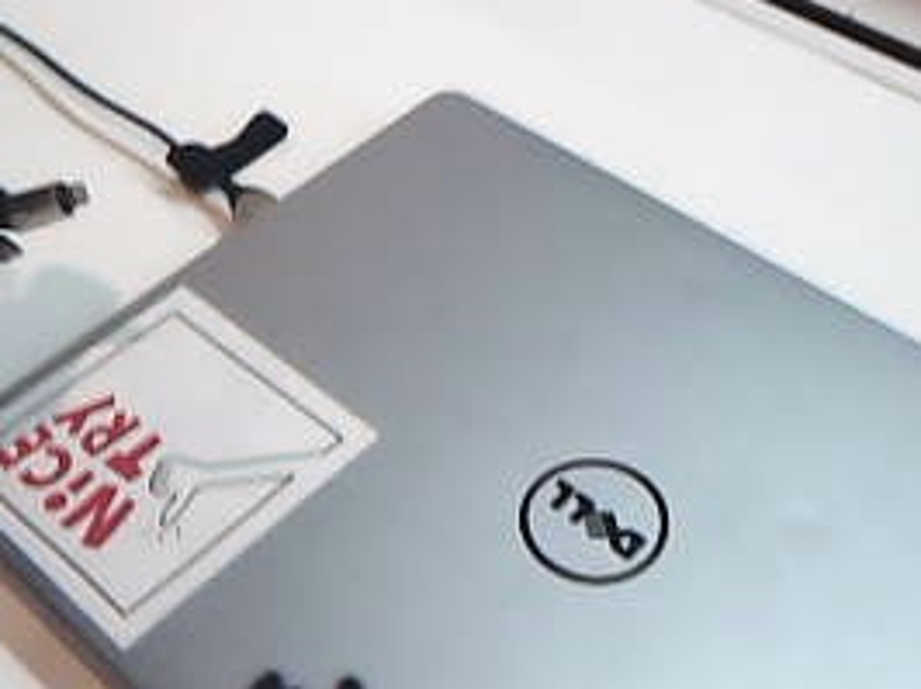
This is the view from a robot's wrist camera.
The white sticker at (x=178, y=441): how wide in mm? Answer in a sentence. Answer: The estimated width of the white sticker at (x=178, y=441) is 86 mm.
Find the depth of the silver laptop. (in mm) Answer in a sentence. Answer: Along the camera's viewing axis, the silver laptop is 397 mm out.
